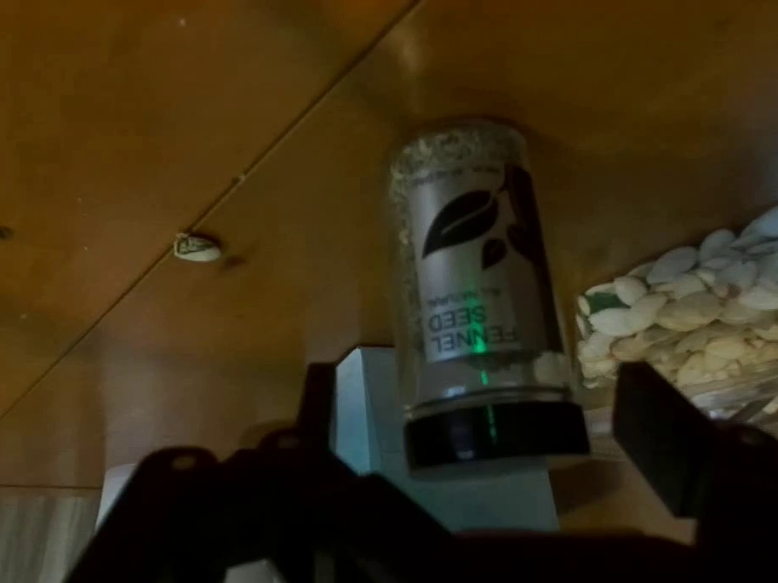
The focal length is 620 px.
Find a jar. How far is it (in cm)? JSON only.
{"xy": [483, 375], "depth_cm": 14.3}
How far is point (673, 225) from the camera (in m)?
0.233
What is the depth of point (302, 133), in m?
0.167
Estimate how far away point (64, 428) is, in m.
0.490
